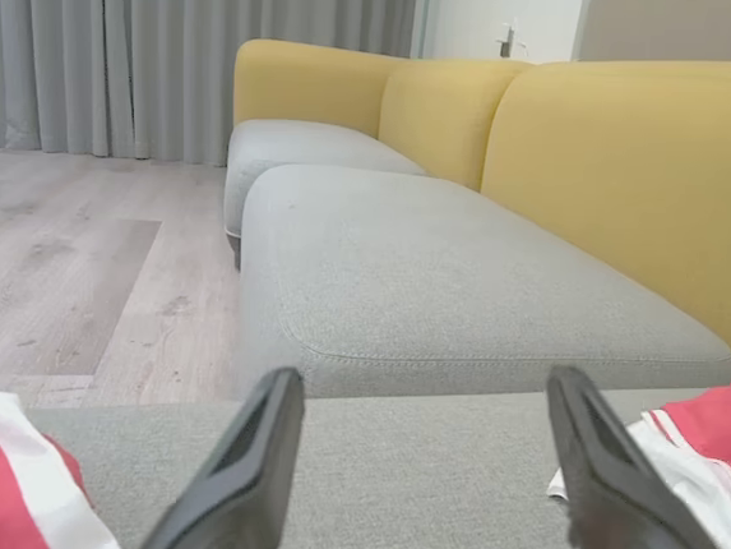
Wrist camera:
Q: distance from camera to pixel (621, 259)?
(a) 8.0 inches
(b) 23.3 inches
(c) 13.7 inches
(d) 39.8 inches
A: d
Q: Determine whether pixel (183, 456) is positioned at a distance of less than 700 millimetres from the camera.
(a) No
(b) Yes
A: b
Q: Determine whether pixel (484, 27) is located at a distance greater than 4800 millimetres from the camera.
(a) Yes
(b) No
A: b
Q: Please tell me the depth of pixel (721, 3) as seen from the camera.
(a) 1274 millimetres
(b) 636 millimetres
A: a
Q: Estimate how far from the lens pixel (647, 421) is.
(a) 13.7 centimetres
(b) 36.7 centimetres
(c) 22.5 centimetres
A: b
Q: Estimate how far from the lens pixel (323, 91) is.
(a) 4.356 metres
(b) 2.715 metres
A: b
